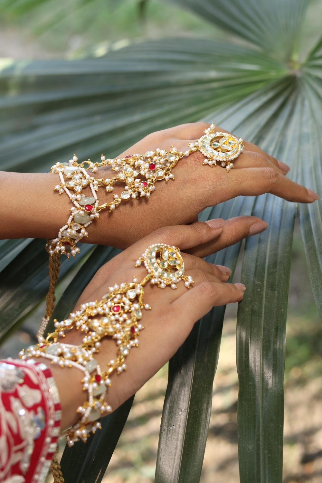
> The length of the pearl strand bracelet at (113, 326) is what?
Best guess, 14.3 centimeters.
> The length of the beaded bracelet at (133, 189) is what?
Best guess, 15.9 centimeters.
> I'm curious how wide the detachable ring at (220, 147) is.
3.3 centimeters wide.
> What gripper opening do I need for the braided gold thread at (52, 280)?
Approximately 0.5 centimeters.
